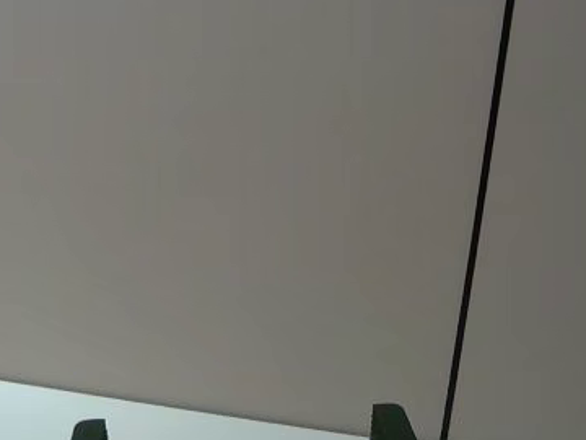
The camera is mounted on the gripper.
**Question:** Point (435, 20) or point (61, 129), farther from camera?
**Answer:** point (61, 129)

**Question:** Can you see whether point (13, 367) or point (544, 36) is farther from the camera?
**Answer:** point (13, 367)

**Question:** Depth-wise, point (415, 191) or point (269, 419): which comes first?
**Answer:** point (415, 191)

